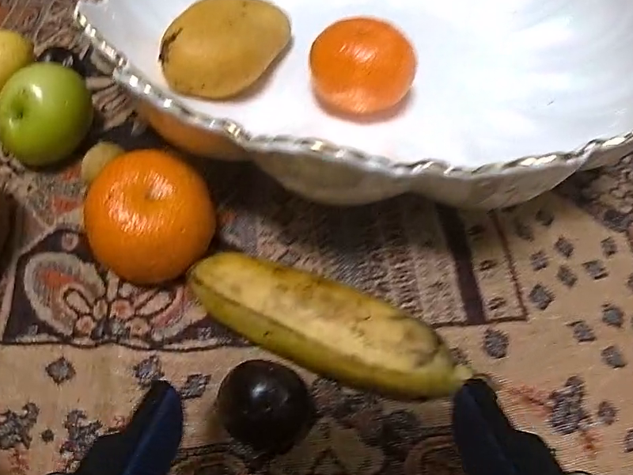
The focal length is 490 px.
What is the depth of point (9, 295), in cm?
17.4
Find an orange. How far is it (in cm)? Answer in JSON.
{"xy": [149, 207], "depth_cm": 15.5}
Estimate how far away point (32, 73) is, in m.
0.183
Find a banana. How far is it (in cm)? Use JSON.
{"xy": [346, 336], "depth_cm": 14.3}
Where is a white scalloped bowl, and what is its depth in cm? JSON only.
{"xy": [544, 68], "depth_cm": 22.9}
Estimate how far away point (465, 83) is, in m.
0.227
